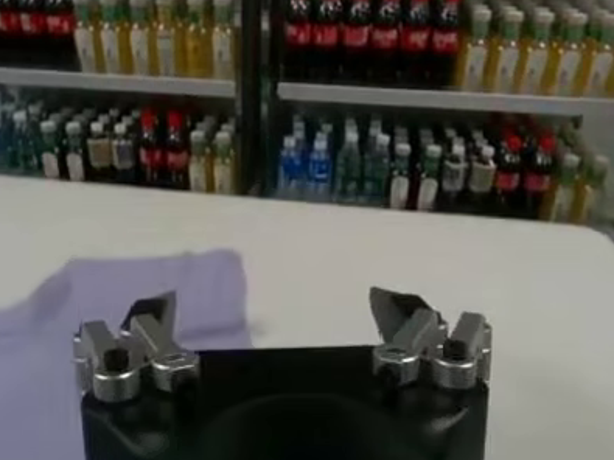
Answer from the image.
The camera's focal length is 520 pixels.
Input: Could you estimate how far point (x=429, y=274) is from the camera? No need to be exact.
Output: 0.5 m, roughly.
Input: Could you estimate how far point (x=572, y=210) is from the camera? No need to be exact.
Output: 1.4 m, roughly.
Input: Could you estimate how far point (x=361, y=153) is from the camera? No need to be exact.
Output: 1.4 m, roughly.
Input: Could you estimate how far point (x=0, y=162) is from the camera? No need to be exact.
Output: 1.4 m, roughly.
Input: Could you estimate how far point (x=510, y=412) is from the camera? No need to be exact.
Output: 0.3 m, roughly.
Input: Could you estimate how far point (x=191, y=179) is from the camera? No need to be exact.
Output: 1.4 m, roughly.
Input: So how far away from us is point (x=366, y=313) in this picture? No need to be exact.
Output: It's roughly 0.4 m from the lens.
Input: If you stretched a string from point (x=429, y=274) straight to point (x=361, y=153), how long would it be? No need to be exact.
Output: About 1.0 m.
